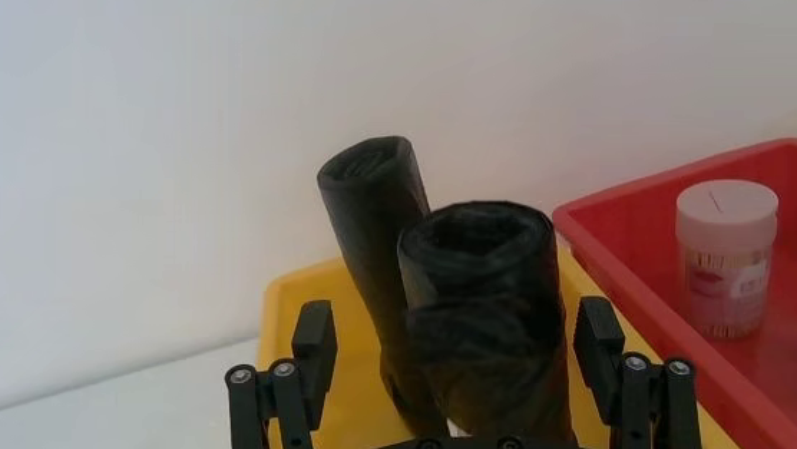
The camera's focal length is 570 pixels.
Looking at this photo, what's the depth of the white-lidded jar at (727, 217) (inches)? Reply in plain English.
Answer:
Approximately 11.2 in.
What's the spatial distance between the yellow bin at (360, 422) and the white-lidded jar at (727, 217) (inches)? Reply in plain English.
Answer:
Best guess: 9.4 in.
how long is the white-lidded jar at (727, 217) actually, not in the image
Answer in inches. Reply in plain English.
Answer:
It measures roughly 3.5 in.
